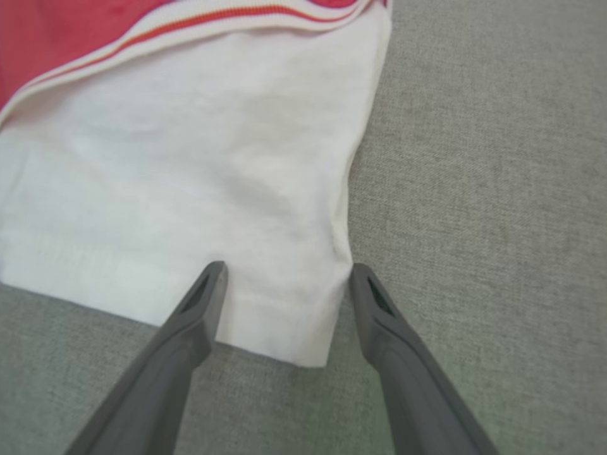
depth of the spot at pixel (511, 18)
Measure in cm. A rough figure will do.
18 cm
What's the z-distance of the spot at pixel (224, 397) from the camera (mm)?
94 mm
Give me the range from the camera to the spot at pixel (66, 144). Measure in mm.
100 mm
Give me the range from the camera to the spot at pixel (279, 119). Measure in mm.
94 mm
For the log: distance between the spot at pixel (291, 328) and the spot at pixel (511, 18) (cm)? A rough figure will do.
22 cm
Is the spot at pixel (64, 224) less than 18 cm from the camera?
yes
